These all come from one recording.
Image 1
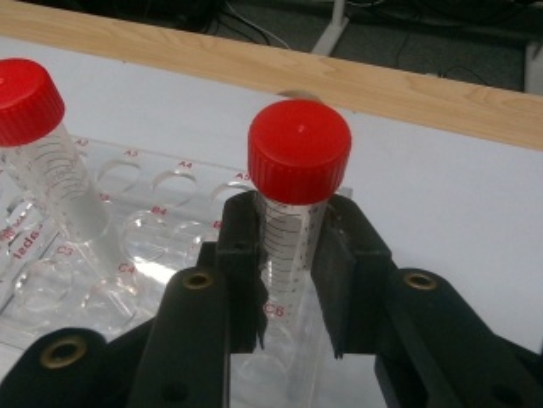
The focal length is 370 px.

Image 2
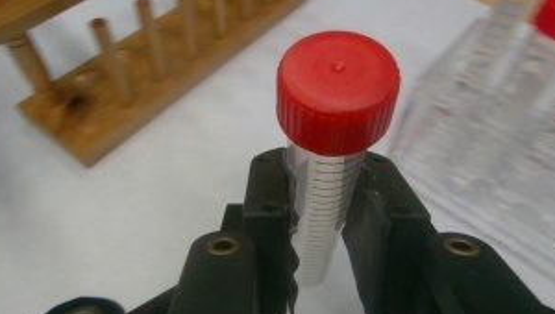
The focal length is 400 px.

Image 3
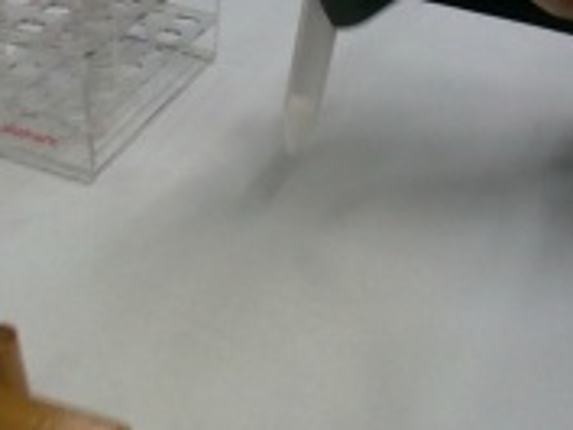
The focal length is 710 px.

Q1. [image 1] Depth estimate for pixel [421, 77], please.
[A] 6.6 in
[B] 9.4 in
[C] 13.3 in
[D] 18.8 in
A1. C

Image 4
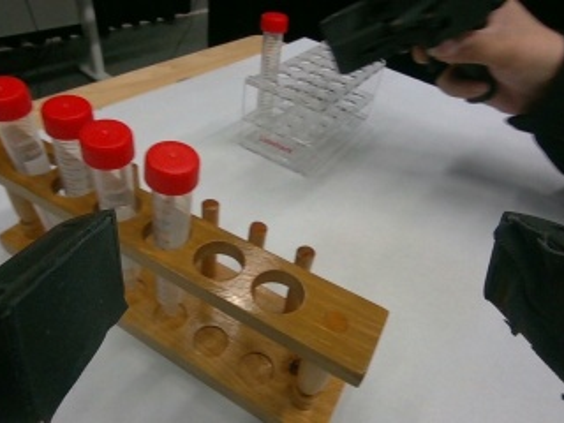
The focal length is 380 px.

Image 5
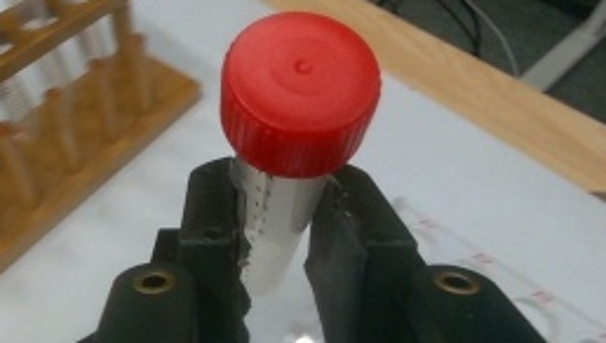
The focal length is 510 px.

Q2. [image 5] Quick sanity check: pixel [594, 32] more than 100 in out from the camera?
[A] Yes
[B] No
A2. B

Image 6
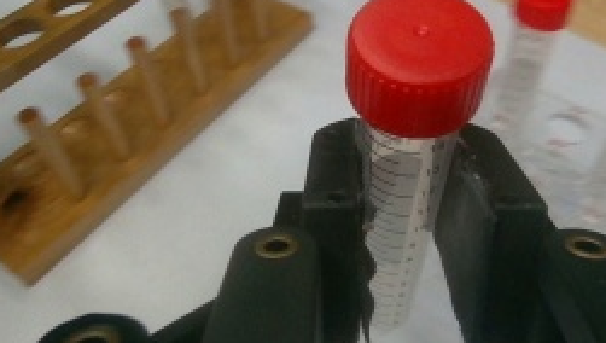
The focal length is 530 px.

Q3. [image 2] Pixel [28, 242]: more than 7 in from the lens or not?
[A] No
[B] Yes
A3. B

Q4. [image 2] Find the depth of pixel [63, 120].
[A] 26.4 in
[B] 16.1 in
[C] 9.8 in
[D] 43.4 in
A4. C

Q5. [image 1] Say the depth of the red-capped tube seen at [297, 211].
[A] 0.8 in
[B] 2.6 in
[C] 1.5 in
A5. B

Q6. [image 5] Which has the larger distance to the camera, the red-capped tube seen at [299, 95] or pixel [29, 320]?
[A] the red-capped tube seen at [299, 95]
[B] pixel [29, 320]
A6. B

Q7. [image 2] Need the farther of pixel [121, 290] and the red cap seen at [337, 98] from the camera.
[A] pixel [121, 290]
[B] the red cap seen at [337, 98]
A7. A

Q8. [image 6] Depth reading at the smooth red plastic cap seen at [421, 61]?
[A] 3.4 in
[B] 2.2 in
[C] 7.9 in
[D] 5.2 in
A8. B

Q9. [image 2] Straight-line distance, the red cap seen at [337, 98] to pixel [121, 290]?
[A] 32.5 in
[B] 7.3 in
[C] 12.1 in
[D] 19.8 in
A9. B

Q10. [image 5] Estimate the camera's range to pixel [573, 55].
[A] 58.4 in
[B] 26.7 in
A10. A

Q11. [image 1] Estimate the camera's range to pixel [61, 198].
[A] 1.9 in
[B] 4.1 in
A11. B

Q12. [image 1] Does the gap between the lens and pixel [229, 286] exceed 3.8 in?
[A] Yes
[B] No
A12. B

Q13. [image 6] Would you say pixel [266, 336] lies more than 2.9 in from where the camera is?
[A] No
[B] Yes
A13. A

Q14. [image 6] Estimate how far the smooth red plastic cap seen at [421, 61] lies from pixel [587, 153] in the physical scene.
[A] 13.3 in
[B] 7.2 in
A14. B

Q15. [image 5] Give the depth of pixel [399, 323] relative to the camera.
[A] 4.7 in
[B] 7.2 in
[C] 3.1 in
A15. C

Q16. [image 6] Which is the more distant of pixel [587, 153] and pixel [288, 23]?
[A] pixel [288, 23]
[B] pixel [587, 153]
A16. A

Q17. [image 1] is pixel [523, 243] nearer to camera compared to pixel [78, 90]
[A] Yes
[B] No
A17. A

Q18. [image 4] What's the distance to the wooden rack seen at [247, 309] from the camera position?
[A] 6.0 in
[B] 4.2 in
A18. A

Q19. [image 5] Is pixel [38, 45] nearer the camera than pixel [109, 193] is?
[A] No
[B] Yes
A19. B

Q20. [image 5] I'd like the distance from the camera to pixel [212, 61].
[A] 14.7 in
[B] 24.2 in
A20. A

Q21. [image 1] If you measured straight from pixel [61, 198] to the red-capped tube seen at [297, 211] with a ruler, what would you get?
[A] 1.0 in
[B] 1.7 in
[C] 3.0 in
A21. C

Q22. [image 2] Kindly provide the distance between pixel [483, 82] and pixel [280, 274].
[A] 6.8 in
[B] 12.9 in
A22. A

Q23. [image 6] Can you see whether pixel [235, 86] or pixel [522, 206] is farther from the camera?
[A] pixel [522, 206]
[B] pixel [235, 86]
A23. B

